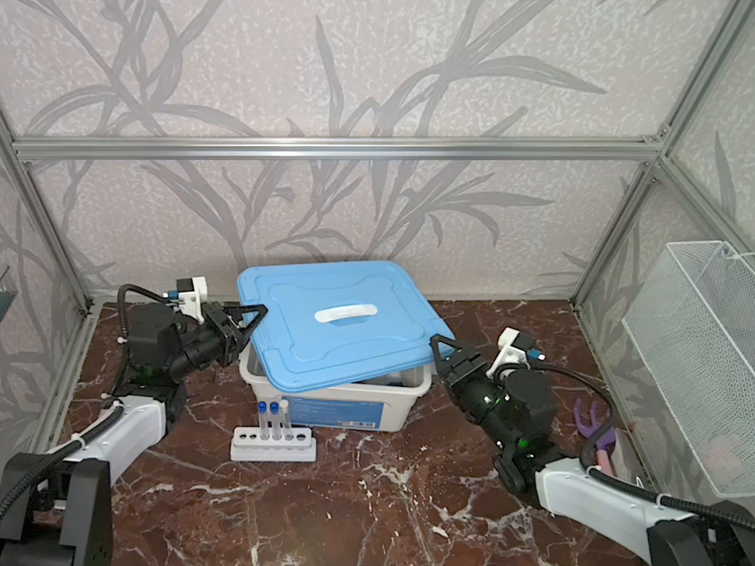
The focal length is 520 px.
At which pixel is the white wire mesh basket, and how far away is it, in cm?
(753, 397), 65.0 cm
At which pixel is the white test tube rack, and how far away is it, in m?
(250, 445), 0.967 m
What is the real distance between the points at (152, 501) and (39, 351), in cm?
44.2
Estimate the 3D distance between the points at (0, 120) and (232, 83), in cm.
41.2
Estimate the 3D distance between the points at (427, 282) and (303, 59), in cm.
58.0
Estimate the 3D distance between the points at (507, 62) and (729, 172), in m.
0.402
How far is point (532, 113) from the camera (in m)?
0.950
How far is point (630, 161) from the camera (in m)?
1.015
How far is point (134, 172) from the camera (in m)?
1.030
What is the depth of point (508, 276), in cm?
125.6
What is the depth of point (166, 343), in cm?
70.0
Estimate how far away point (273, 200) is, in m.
1.089
